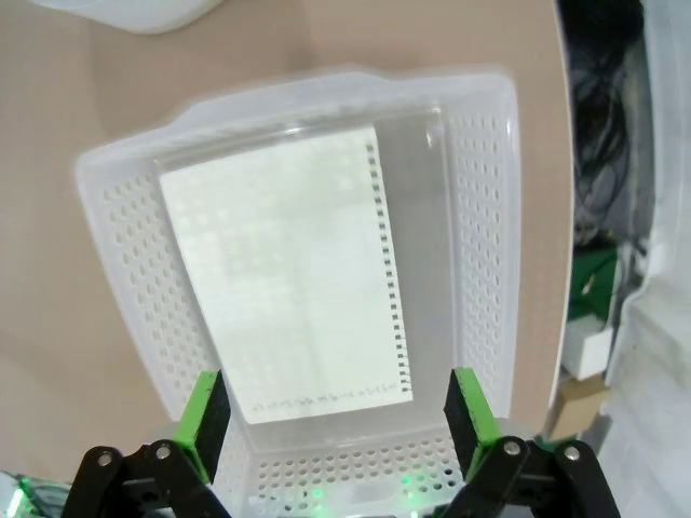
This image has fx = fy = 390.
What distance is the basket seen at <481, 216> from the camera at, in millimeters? 216 millimeters.
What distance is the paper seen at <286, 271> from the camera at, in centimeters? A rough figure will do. 26 centimeters.
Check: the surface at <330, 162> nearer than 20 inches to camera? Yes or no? Yes.
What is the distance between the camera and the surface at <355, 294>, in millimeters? 270 millimeters.
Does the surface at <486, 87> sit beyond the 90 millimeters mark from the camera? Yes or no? Yes.
